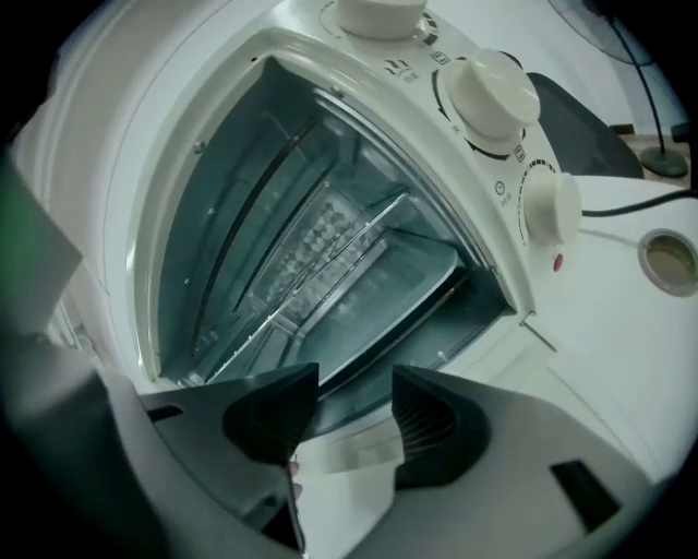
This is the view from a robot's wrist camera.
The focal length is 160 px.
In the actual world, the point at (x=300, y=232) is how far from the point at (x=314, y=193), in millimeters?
74 mm

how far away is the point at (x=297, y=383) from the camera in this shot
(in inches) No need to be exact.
3 in

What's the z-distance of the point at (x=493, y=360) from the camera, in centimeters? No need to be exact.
9 cm

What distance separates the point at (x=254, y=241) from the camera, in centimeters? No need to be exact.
24 cm

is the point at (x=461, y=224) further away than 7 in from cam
No

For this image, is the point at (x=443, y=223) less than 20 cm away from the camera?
Yes

